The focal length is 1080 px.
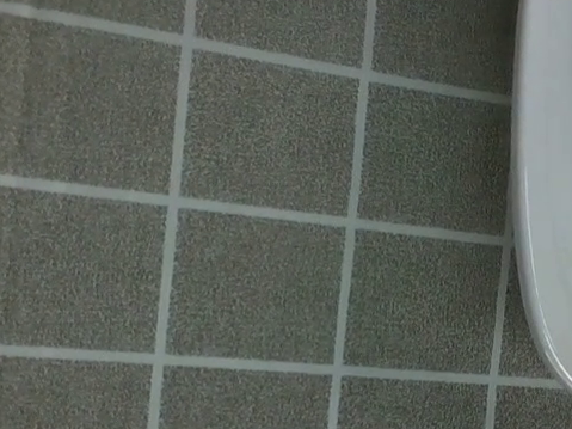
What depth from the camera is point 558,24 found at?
0.292 meters

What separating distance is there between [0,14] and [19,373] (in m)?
0.082

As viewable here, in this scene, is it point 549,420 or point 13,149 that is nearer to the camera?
point 13,149

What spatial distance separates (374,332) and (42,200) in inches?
3.56

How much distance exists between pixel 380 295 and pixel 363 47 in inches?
2.56

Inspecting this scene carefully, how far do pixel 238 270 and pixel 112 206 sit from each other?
0.035 m

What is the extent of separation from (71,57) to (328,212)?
2.89 inches

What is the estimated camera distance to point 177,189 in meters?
0.267

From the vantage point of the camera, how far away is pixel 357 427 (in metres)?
0.277

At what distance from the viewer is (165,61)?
0.267 meters

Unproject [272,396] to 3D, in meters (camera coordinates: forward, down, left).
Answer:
(0.271, 0.046, 0.003)

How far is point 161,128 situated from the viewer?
26.6 centimetres

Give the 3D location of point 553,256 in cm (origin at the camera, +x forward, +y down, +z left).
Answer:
(28.6, 1.1, -7.2)

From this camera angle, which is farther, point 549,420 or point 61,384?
point 549,420

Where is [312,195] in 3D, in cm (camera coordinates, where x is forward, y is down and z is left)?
(27.9, -0.5, -0.7)

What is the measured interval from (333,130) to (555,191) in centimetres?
6.3

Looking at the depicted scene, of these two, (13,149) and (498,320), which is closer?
(13,149)

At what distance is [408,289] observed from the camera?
11.26 inches

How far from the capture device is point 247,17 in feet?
0.901

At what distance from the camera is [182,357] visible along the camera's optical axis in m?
0.265

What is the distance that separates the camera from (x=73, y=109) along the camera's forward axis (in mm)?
259
